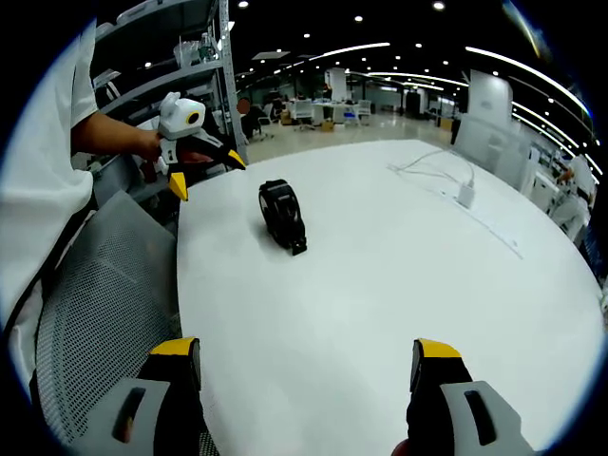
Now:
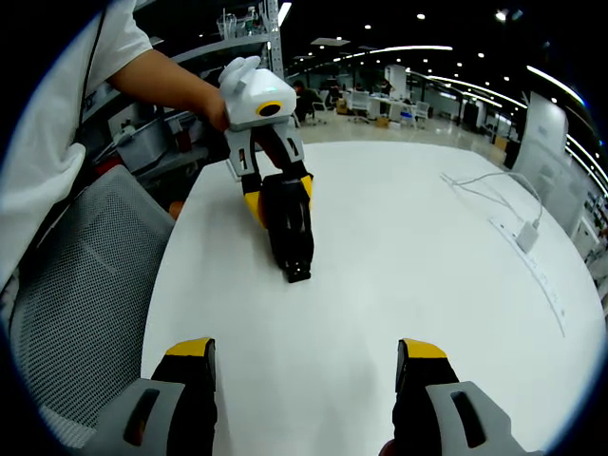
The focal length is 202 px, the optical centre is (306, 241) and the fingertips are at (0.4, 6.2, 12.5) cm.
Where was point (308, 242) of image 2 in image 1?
[300, 226]
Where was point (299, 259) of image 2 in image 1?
[297, 238]
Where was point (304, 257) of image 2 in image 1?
[300, 236]
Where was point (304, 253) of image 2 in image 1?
[300, 233]
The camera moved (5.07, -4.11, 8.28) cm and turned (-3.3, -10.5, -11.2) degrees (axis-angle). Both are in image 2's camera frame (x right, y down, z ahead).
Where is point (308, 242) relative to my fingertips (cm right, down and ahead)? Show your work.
Match in image 1: (300, 226)
Lens distortion: small
Corrected for the turn = (300, 226) rotated by (3.3, 10.5, 11.2) degrees = (341, 217)
Disparity in x = 341 - 308 = 33 px
Pixels from centre = 341 - 306 = 35 px
Depth = (focal length * move right - pixels from centre * move ahead) / disparity = (202 * 5.07 - 35 * 8.28) / 33 = (1024.14 - 289.8) / 33 = 734.34 / 33 = 22.3 cm
Right of the camera = (x - centre x) * depth / focal length = (308 - 306) * 22.3 / 202 = 0.2 cm
Down from the camera = (y - centre y) * depth / focal length = (242 - 241) * 22.3 / 202 = 0.1 cm
Offset = (right, down, depth) - fingertips = (0.2, 0.1, 22.3) - (0.4, 6.2, 12.5) = (-0.2, -6.1, 9.8) cm
Is that point where the fingertips would close? no
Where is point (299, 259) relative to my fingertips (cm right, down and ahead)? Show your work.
Match in image 1: (297, 238)
Lens distortion: small
Corrected for the turn = (297, 238) rotated by (3.3, 10.5, 11.2) degrees = (336, 228)
Disparity in x = 336 - 299 = 37 px
Pixels from centre = 336 - 306 = 30 px
Depth = (focal length * move right - pixels from centre * move ahead) / disparity = (202 * 5.07 - 30 * 8.28) / 37 = (1024.14 - 248.4) / 37 = 775.74 / 37 = 21.0 cm
Right of the camera = (x - centre x) * depth / focal length = (299 - 306) * 21.0 / 202 = -0.7 cm
Down from the camera = (y - centre y) * depth / focal length = (259 - 241) * 21.0 / 202 = 1.9 cm
Offset = (right, down, depth) - fingertips = (-0.7, 1.9, 21.0) - (0.4, 6.2, 12.5) = (-1.1, -4.3, 8.5) cm
Is that point where the fingertips would close? no
